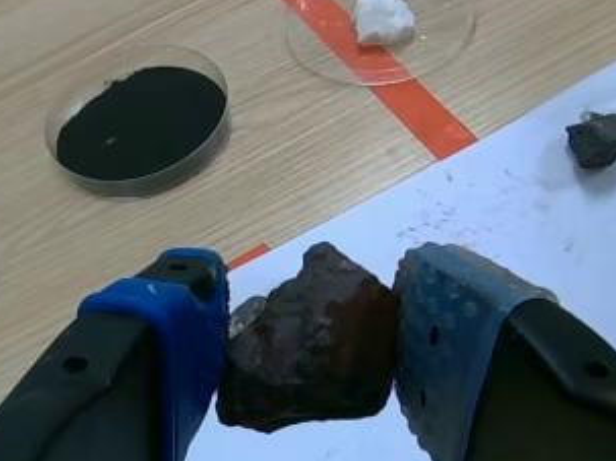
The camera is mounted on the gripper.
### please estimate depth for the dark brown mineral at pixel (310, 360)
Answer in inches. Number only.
5.4

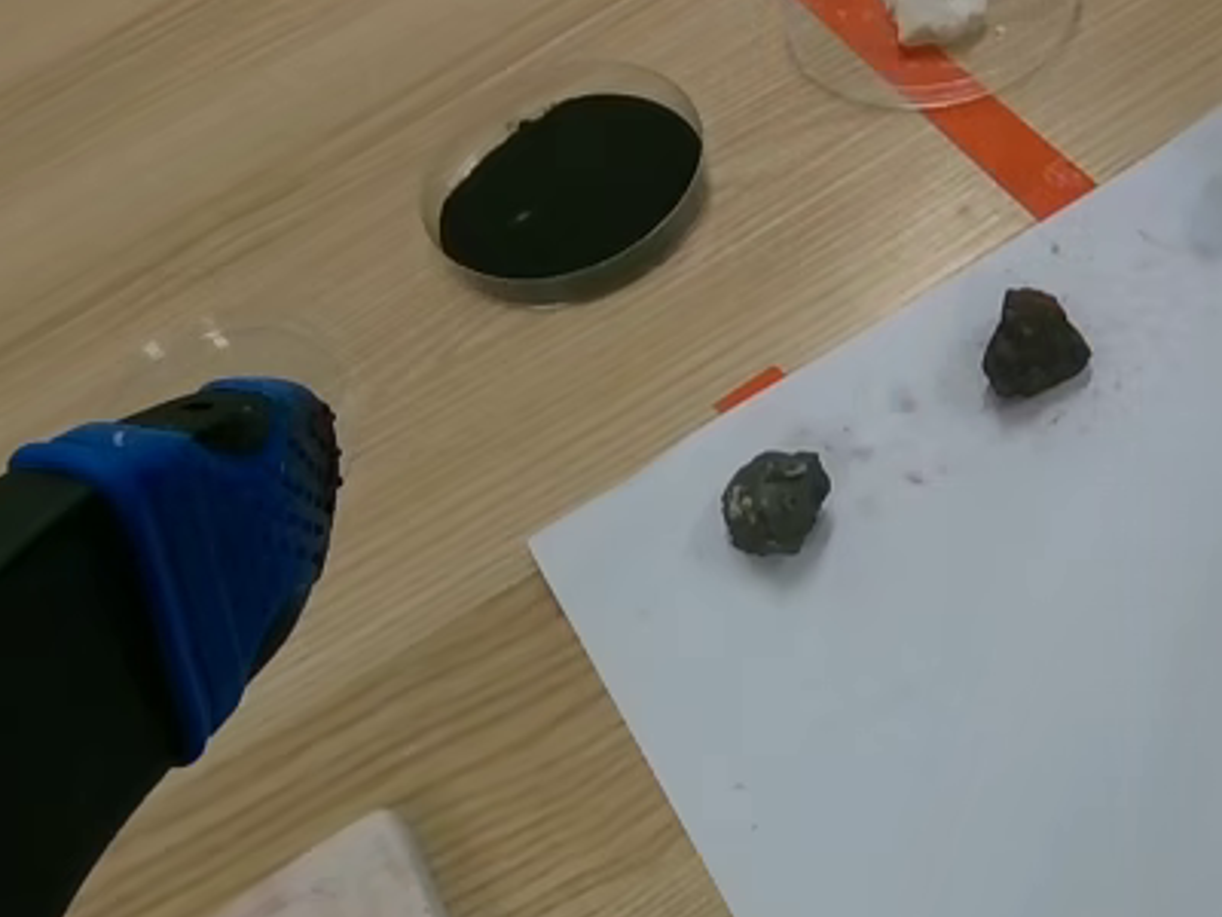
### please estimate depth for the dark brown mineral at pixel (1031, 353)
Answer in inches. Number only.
11.4

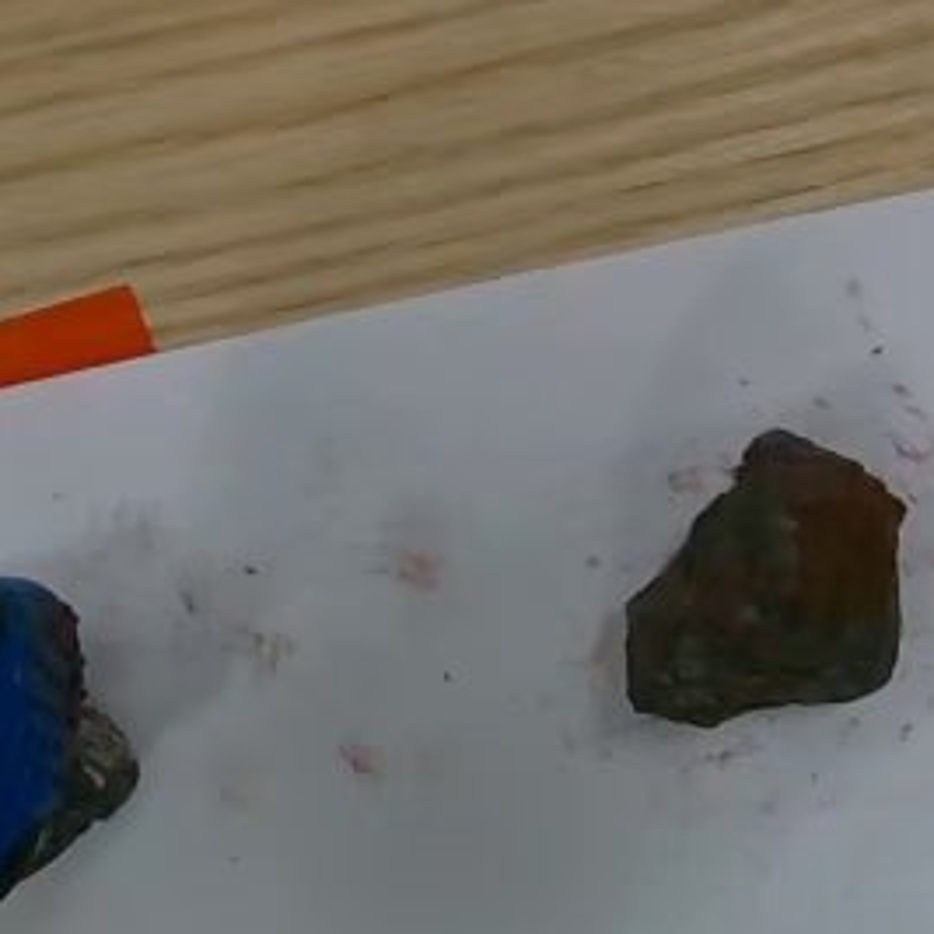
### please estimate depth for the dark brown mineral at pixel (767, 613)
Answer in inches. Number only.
4.7

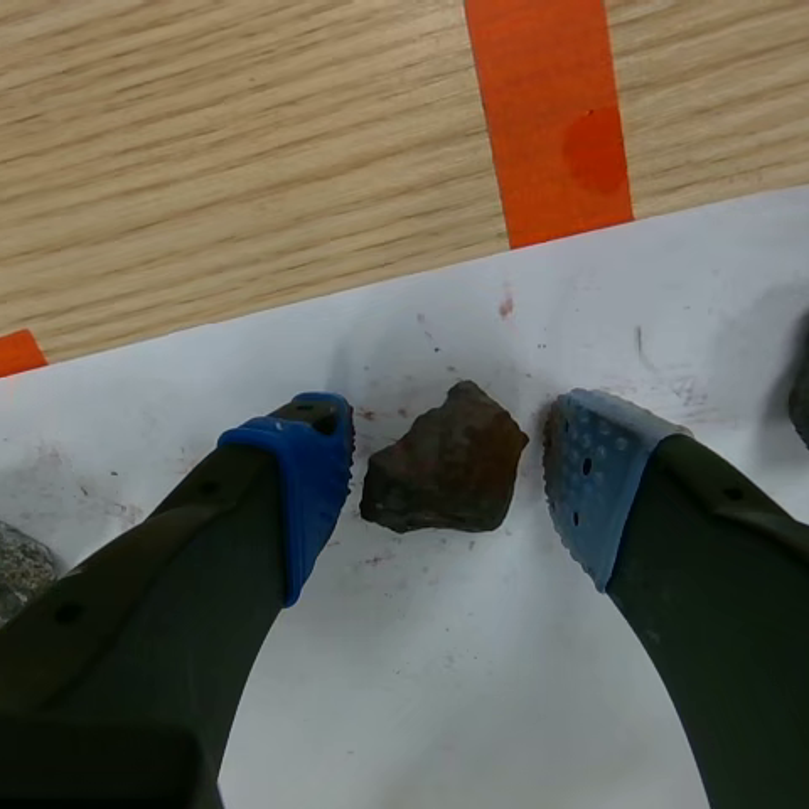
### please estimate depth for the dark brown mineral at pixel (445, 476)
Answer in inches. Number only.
4.9

